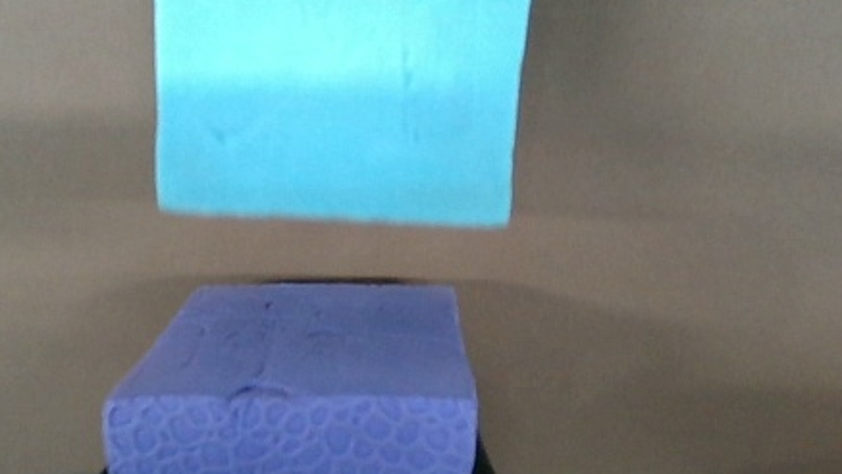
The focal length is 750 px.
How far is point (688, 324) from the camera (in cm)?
18.4
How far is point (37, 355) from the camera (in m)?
0.197
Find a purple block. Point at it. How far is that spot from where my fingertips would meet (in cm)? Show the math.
Where the fingertips would meet: at (313, 462), depth ≈ 16.4 cm
Purple block: at (291, 426), depth ≈ 11.6 cm
Forward = object depth − fingertip depth = 11.6 − 16.4 = -4.8 cm
Right of the fingertips ≈ 0.0 cm
Down from the fingertips ≈ -2.4 cm
Total distance = √(forward² + right² + down²) = √((-4.8)² + 0.0² + (-2.4)²) = 5.4 cm
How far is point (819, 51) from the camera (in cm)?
16.6
